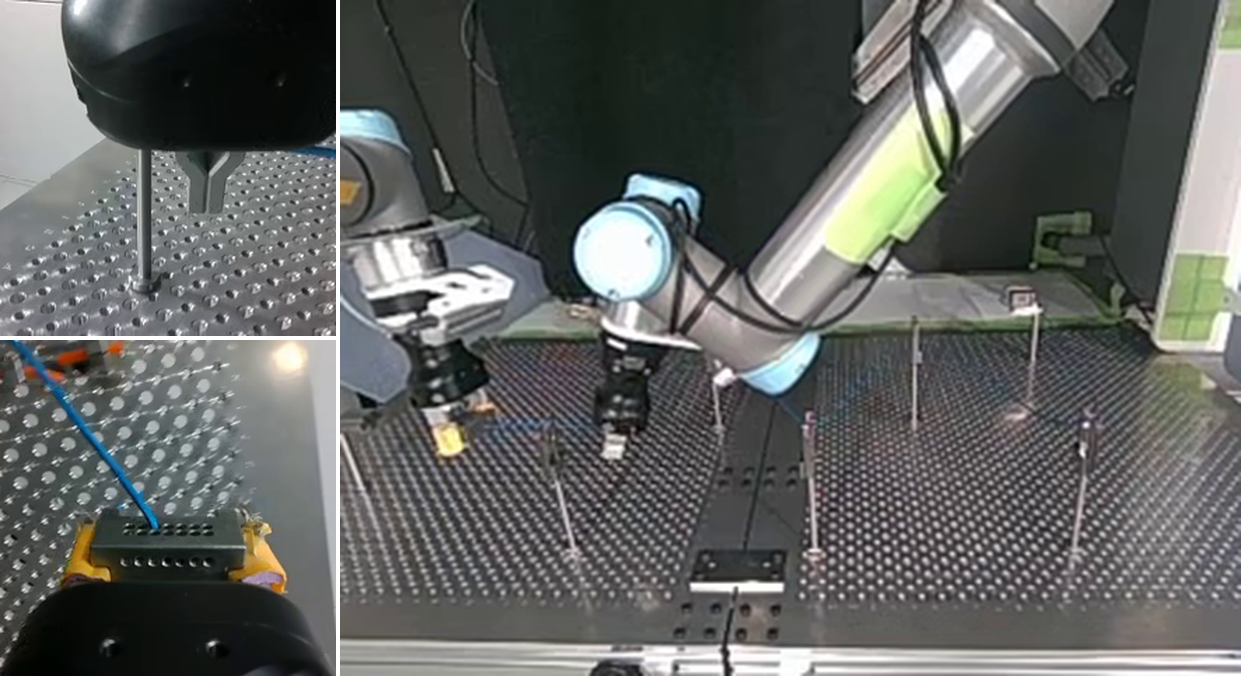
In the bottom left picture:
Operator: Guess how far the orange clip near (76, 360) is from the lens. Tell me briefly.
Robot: Roughly 294 mm.
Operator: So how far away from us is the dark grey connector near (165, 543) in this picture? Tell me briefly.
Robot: Depth: 123 mm.
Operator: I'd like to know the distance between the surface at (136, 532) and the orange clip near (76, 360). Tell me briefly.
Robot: Looks like 205 mm.
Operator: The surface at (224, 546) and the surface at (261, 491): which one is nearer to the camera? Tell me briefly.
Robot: The surface at (224, 546) is closer.
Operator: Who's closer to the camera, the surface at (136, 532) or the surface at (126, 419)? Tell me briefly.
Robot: I'd say the surface at (136, 532).
